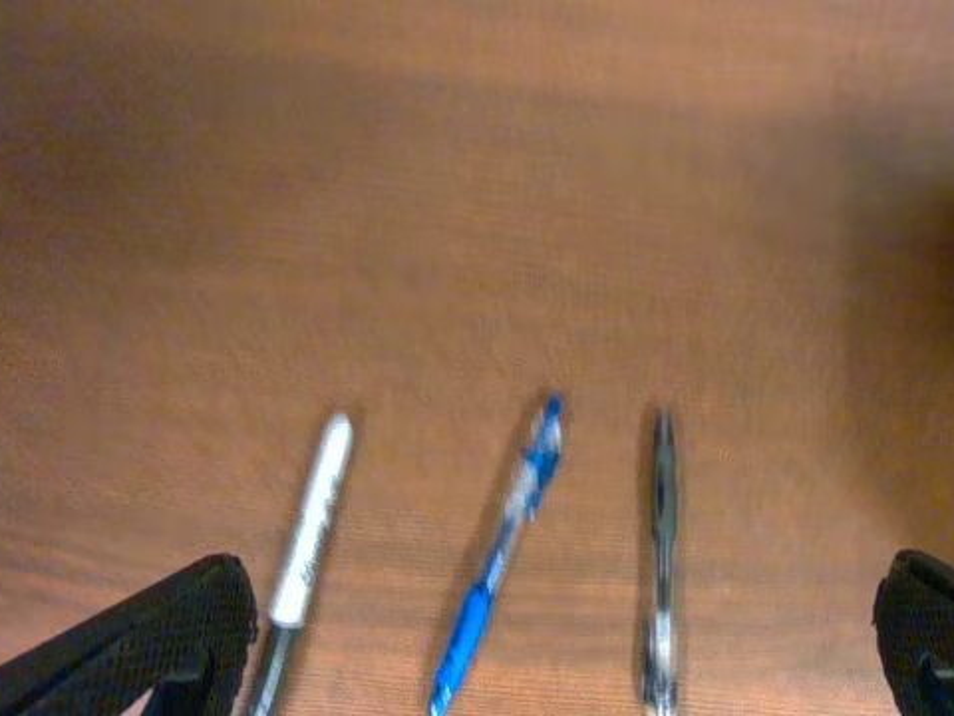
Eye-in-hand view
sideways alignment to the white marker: 11.5cm to the left
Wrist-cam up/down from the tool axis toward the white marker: down
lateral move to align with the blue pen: 1.7cm to the left
